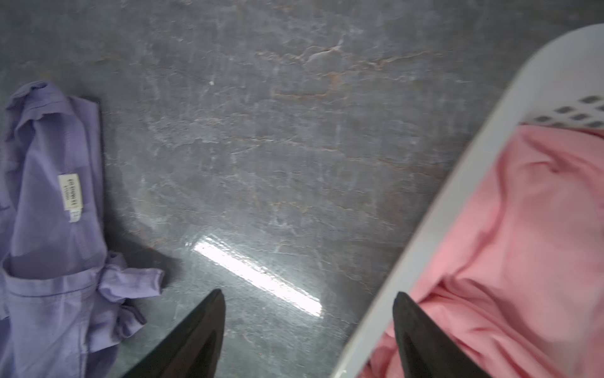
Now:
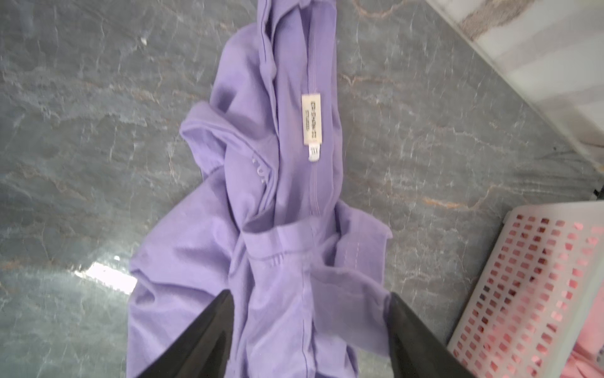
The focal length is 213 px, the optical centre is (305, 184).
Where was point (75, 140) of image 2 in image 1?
[184, 156]
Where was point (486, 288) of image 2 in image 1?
out of view
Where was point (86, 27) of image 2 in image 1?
[183, 80]
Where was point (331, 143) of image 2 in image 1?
moved
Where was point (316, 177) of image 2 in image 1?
moved
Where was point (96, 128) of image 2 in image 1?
[193, 146]
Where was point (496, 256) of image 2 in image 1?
out of view
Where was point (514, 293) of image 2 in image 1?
out of view
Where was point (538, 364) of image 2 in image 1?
out of view
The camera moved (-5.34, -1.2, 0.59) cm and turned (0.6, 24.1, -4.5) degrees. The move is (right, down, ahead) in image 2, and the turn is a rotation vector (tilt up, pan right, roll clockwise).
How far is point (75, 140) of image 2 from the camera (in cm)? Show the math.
Same point in image 1: (184, 156)
Lens distortion: small
Without the rotation = (184, 156) rotated by (-0.6, -24.1, 4.5) degrees = (20, 127)
Shift in x = 20 - 75 = -55 px
Pixels from centre = 20 - 305 = -285 px
Depth = (focal length · move right - pixels from centre · move ahead) / shift = (213 · (-5.34) - (-285) · 0.59) / (-55) = (-1137.42 - (-168.15)) / (-55) = -969.27 / (-55) = 17.6 cm
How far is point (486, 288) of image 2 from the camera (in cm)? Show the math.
Same point in image 1: out of view, so can't triangulate
Estimated depth ≈ 27.0 cm
